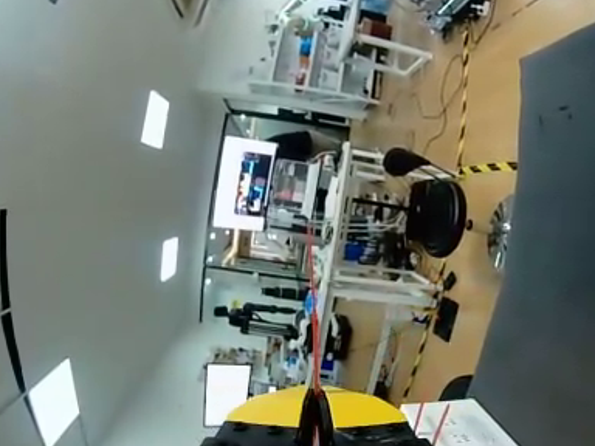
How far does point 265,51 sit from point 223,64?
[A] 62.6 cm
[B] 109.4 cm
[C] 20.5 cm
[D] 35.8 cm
A
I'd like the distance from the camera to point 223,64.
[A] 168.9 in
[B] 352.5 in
A
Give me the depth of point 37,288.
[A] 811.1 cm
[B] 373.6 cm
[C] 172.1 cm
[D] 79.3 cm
C
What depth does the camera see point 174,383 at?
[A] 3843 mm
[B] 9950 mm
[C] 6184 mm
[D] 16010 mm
A
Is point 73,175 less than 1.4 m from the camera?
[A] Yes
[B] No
B
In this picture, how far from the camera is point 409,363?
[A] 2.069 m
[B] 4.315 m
A
